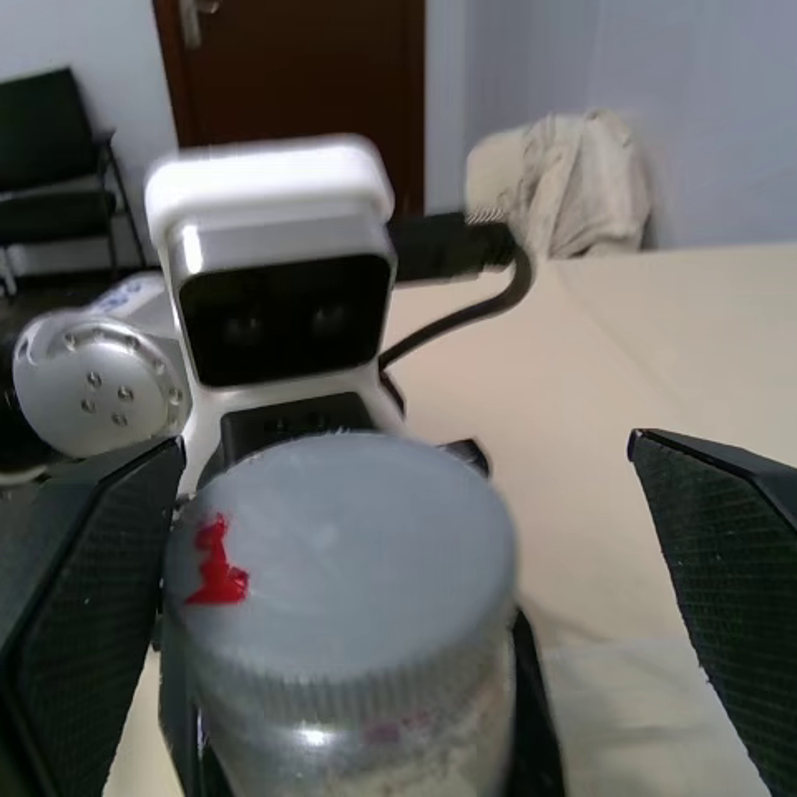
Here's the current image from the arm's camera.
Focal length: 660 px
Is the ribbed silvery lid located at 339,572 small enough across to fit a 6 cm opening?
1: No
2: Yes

2

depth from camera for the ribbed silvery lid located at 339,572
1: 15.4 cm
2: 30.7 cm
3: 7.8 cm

3

